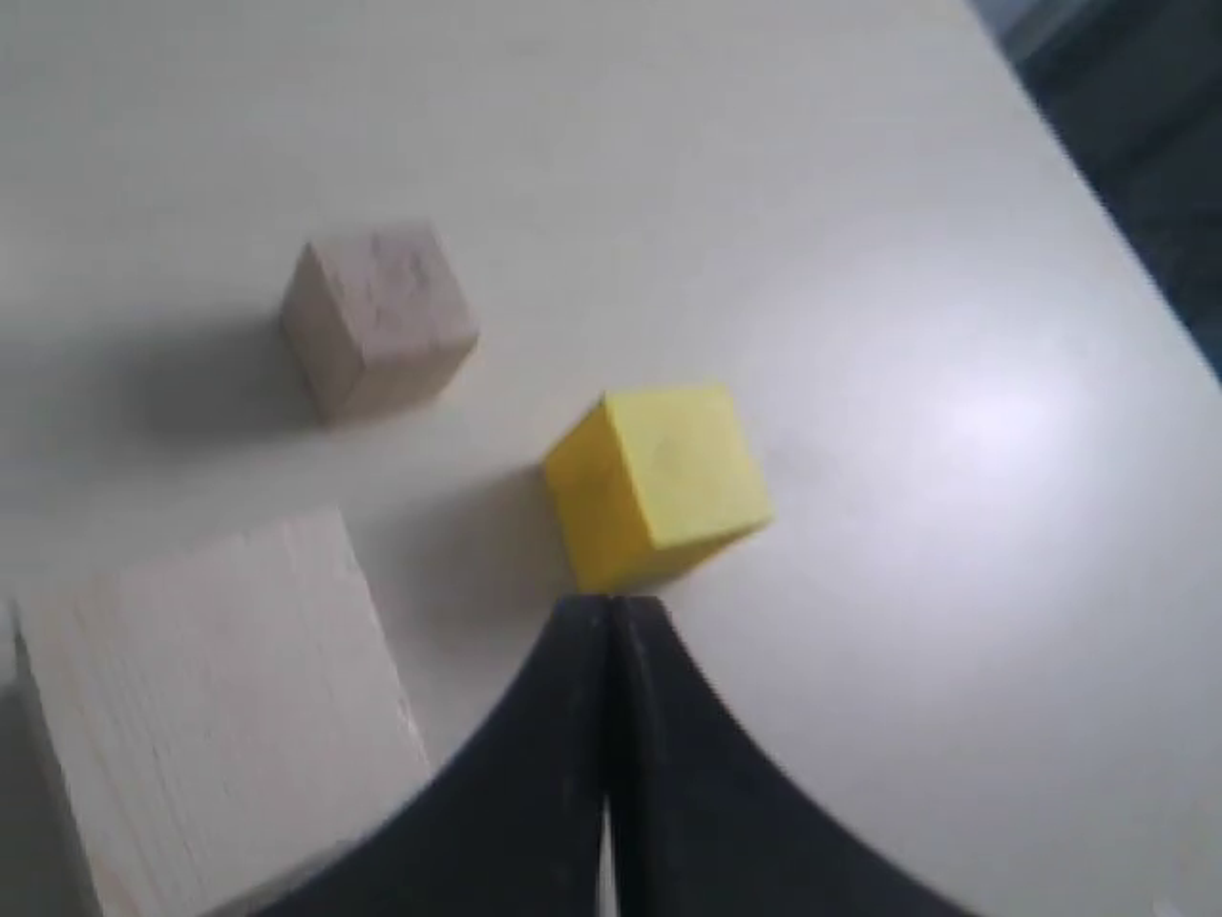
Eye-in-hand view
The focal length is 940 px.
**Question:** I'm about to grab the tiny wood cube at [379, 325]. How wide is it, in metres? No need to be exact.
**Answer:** 0.07 metres.

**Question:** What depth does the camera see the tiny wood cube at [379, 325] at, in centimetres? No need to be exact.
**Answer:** 33 centimetres.

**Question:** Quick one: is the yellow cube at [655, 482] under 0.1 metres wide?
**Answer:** Yes.

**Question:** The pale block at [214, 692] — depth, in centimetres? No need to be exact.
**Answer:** 23 centimetres.

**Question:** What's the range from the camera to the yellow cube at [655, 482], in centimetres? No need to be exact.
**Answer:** 35 centimetres.

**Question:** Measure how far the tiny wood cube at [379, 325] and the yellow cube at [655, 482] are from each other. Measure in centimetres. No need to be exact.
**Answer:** 12 centimetres.

